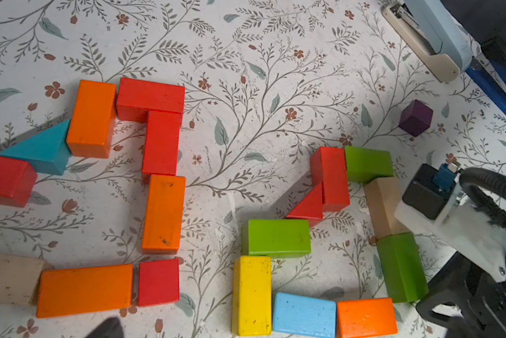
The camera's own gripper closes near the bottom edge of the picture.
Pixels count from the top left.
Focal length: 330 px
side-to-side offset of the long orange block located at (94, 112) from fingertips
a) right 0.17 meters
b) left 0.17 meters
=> b)
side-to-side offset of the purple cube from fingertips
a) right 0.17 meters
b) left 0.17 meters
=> a)
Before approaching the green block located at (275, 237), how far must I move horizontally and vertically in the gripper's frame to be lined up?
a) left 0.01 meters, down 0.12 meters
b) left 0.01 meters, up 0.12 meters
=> a)
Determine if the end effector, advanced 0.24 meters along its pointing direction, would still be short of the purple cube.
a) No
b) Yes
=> b)
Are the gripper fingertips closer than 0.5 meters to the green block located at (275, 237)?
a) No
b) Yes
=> b)
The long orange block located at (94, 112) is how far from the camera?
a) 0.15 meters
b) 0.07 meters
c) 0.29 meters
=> c)
